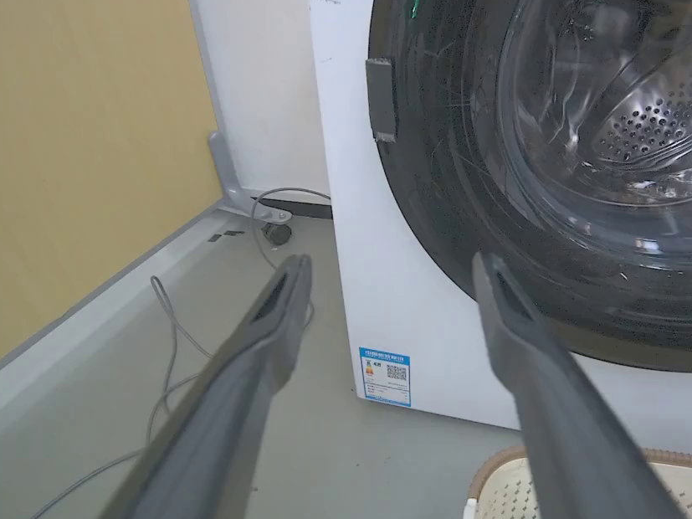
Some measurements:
1. What's the depth of the washing machine door seen at (x=453, y=202) in this frame?
[1] 59.5 centimetres [2] 35.0 centimetres
2
2. Please tell me the depth of the perforated steel drum seen at (x=654, y=119) as seen from the camera.
[1] 47.1 centimetres [2] 71.1 centimetres [3] 31.2 centimetres [4] 107.2 centimetres
3
3. Please report the distance between the lens and the spot at (x=329, y=425).
[1] 62.9 centimetres [2] 120.3 centimetres
1
4. Work out which of the spot at (x=537, y=128) and the spot at (x=373, y=26) is closer to the camera.
[1] the spot at (x=373, y=26) [2] the spot at (x=537, y=128)
1
